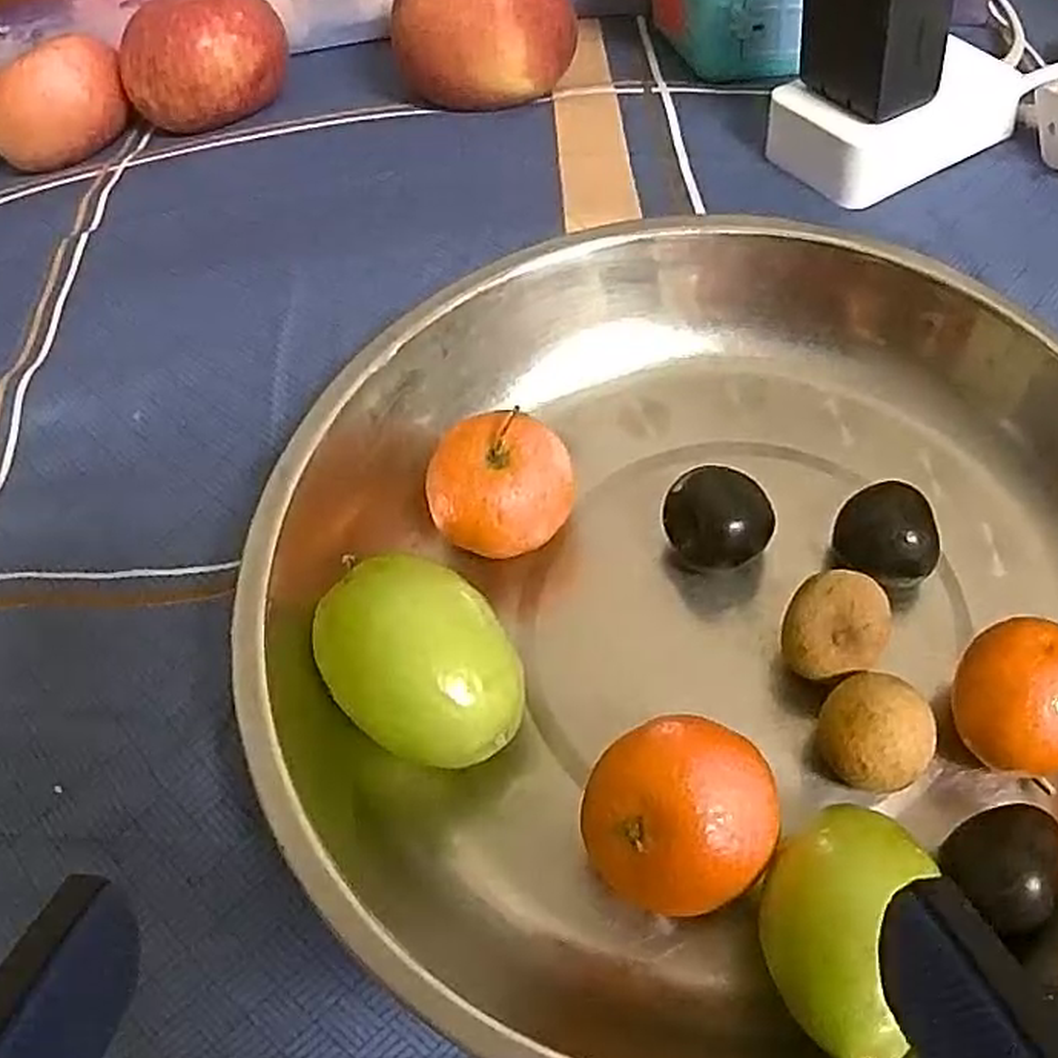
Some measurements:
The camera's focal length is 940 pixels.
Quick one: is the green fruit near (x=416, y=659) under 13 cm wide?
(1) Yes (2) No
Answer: 1
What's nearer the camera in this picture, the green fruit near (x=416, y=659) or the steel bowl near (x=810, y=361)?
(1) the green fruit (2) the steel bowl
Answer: 1
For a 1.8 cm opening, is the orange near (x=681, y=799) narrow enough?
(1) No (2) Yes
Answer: 1
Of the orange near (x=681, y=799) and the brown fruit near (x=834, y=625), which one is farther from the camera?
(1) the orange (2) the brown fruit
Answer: 2
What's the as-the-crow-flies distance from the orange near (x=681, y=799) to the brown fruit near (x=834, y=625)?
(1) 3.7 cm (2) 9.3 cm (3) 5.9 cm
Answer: 3
